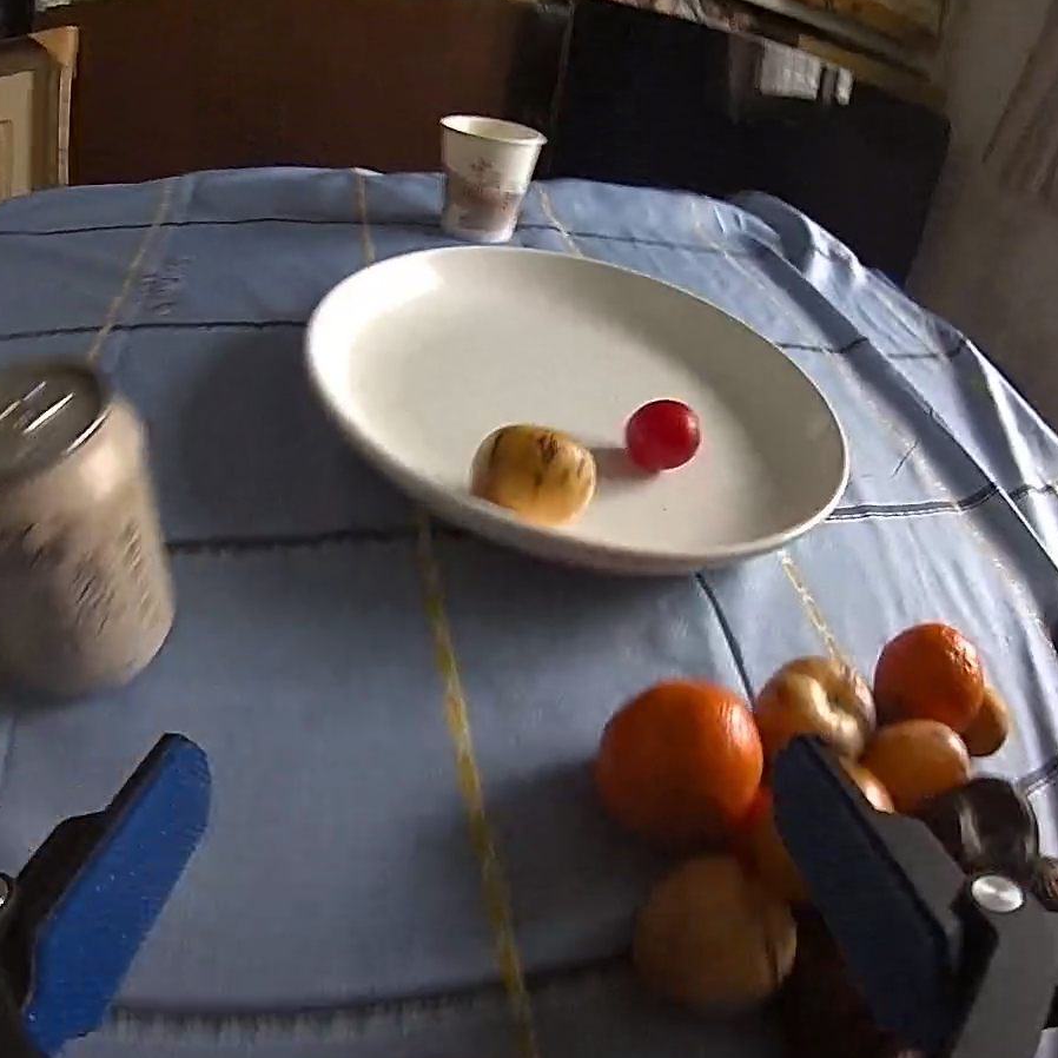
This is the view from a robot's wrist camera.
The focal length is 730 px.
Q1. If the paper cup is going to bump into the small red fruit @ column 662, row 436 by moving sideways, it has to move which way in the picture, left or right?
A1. right

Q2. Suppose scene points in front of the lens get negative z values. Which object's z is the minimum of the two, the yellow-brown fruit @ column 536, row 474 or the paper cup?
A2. the paper cup

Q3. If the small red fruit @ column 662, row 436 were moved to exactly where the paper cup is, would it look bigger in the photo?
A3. no

